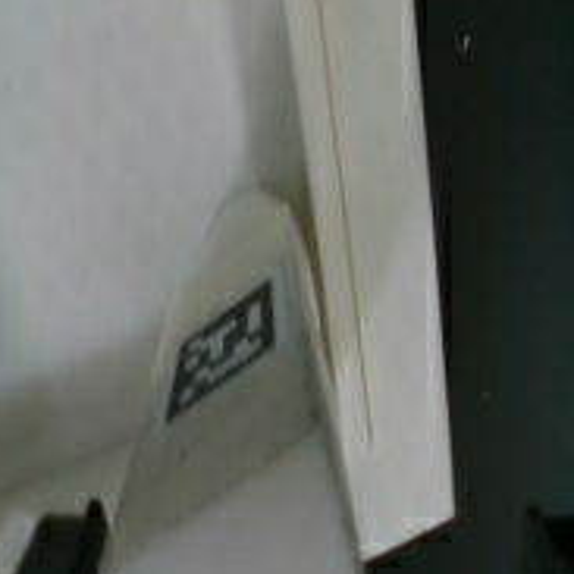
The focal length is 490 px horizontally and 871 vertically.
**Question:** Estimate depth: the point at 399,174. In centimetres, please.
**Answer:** 12.1 cm

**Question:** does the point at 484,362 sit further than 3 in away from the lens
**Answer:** yes

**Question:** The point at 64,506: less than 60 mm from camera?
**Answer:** no

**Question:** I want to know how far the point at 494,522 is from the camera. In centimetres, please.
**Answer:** 17.6 cm

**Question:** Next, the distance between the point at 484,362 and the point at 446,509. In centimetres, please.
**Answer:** 3.8 cm

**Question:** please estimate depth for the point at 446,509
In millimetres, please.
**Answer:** 141 mm

